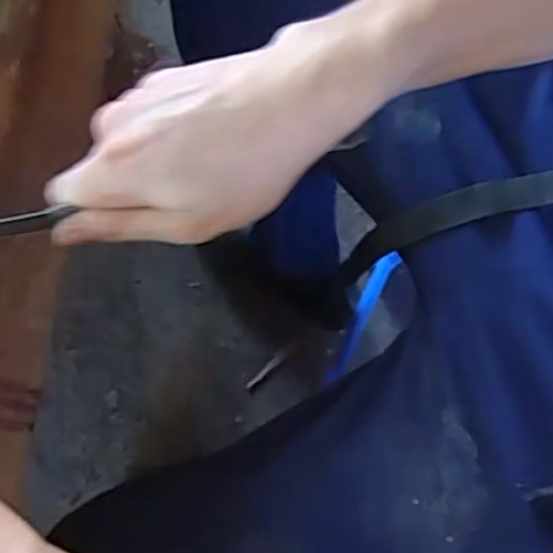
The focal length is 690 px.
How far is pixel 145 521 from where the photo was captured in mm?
444

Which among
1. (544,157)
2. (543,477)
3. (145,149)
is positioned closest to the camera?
(145,149)

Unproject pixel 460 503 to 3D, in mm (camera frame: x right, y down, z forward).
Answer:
(102, 125, 415)

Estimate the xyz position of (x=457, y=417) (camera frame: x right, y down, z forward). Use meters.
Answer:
(0.109, 0.083, 0.442)

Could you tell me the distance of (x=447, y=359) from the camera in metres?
0.46

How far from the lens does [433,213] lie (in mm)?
481

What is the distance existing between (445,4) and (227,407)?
760 mm

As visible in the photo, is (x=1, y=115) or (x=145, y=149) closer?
(x=145, y=149)

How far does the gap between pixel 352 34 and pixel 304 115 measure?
43mm

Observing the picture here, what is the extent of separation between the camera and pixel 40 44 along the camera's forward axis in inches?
15.38

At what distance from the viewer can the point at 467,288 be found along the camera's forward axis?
1.512 feet

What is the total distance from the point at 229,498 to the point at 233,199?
22.9 cm

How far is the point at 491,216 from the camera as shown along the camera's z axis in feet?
1.52

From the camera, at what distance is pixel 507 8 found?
0.31 metres

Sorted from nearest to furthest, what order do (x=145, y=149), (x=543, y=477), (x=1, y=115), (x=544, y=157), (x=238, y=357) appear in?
(x=145, y=149) < (x=1, y=115) < (x=543, y=477) < (x=544, y=157) < (x=238, y=357)

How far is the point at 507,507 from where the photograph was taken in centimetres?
41.2

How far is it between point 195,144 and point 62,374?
0.81m

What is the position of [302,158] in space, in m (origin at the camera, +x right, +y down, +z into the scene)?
(0.011, -0.052, 0.295)

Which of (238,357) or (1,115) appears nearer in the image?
(1,115)

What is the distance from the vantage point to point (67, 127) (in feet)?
1.39

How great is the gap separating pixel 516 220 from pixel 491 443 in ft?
0.46

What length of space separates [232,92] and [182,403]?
0.75 metres
